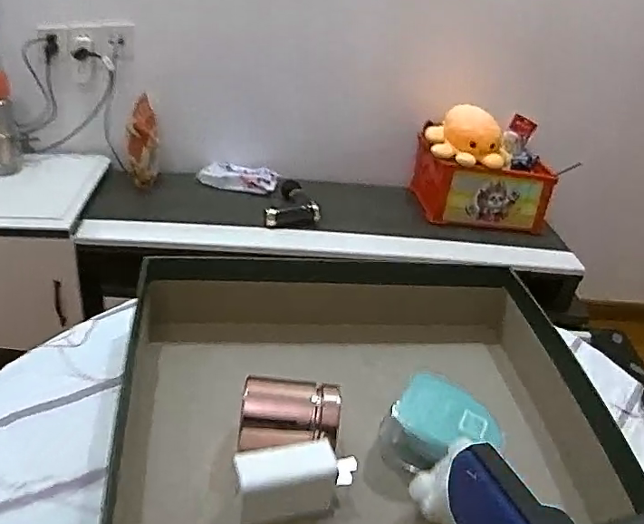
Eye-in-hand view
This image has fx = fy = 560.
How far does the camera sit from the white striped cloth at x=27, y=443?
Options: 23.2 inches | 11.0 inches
11.0 inches
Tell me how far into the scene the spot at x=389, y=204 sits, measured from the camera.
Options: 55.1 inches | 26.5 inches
55.1 inches
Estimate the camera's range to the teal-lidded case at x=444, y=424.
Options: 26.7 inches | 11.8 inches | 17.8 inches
11.8 inches
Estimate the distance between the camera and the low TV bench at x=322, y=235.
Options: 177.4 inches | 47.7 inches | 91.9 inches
47.7 inches
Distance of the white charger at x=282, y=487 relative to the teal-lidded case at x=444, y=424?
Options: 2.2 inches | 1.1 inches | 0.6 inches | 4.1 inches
4.1 inches
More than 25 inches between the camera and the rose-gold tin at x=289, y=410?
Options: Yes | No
No
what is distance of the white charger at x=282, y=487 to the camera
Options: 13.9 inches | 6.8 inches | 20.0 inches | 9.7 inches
9.7 inches
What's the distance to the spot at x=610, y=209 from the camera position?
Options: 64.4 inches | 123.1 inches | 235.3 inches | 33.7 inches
64.4 inches
